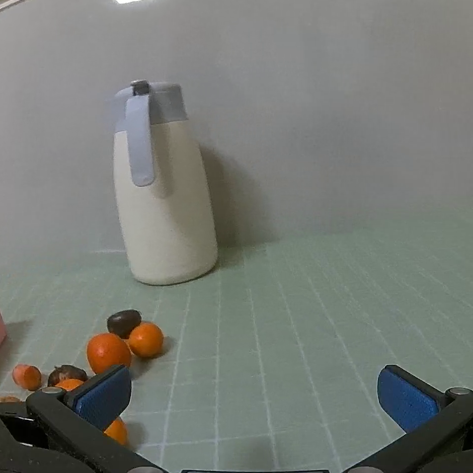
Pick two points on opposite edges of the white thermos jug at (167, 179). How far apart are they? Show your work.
Actual size ≈ 11.8 cm
Edges: (115, 188), (205, 174)
Size in pixels = √((205 − 115)² + (188 − 174)²) = 91 px
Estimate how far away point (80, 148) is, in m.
0.56
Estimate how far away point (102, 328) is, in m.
0.40
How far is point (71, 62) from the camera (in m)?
0.50
